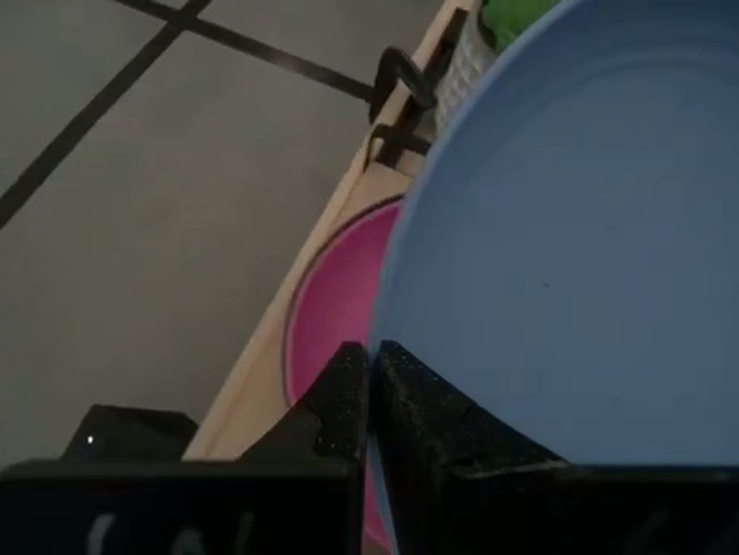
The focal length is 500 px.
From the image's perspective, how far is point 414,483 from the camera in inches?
2.93

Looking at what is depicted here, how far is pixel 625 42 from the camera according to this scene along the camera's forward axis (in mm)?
125

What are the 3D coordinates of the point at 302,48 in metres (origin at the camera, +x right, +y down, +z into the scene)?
(-0.224, -0.758, 1.644)

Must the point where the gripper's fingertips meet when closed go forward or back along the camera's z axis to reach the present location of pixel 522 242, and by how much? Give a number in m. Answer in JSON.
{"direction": "forward", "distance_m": 0.020}

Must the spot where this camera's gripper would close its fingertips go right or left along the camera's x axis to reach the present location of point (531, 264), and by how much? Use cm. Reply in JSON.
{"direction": "right", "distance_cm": 4.0}

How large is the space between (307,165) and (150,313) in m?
0.602

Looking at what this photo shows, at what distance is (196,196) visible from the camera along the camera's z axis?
4.421ft

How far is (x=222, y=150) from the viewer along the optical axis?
56.13 inches

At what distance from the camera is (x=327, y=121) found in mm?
1522

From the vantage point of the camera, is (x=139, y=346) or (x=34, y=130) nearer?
(x=139, y=346)

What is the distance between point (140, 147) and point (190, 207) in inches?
10.17

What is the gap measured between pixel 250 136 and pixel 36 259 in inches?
26.37

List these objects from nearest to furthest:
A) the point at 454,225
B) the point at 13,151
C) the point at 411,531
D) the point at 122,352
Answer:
the point at 411,531
the point at 454,225
the point at 122,352
the point at 13,151

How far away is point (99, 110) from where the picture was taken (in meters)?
1.428

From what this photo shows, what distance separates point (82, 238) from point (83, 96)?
19.54 inches

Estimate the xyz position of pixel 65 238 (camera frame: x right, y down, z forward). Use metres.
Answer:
(-0.794, -0.103, 1.240)

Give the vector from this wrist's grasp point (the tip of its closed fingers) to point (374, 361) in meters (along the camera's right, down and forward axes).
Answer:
(-0.001, -0.004, -0.013)

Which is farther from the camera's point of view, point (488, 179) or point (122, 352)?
point (122, 352)

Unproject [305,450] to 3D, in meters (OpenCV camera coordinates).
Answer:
(-0.008, 0.021, 0.061)

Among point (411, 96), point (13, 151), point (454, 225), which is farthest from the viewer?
point (13, 151)

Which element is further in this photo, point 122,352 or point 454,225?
point 122,352

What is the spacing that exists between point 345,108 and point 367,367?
1560 millimetres

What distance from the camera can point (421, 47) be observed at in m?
0.576

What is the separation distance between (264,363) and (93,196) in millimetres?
1184

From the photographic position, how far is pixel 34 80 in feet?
4.721

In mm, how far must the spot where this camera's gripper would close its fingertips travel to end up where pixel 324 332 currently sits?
139

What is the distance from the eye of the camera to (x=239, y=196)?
4.483 feet
